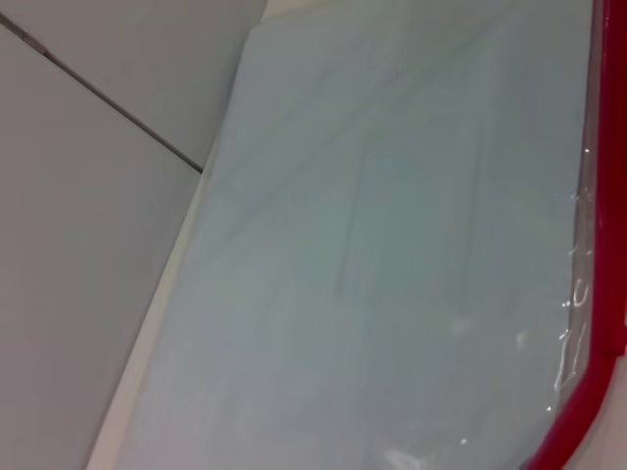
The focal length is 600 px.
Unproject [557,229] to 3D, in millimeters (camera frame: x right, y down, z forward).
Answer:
(100, -3, 240)

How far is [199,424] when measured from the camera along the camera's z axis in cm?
30.9

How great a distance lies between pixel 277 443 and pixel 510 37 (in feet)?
0.73

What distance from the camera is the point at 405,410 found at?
24.6 centimetres

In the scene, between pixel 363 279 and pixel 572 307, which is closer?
pixel 572 307

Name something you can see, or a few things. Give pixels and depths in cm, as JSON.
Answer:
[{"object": "zipper", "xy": [600, 362], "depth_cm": 21.6}, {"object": "bag", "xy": [392, 275], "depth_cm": 27.6}]

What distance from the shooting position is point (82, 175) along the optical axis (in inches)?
13.01

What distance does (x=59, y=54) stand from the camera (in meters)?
0.31

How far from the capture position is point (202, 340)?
0.33 metres

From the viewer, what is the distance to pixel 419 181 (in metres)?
0.29

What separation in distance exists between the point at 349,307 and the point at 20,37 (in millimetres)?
209

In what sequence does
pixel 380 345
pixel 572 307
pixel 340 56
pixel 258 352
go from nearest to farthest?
1. pixel 572 307
2. pixel 380 345
3. pixel 258 352
4. pixel 340 56

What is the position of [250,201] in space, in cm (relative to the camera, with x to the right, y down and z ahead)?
(-3.4, -2.2, 35.5)

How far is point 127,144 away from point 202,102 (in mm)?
66

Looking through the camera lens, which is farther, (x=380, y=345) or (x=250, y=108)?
(x=250, y=108)

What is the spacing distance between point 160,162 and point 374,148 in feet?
0.46

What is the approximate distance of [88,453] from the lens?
35.0 centimetres

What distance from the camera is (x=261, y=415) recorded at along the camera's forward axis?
0.945 feet
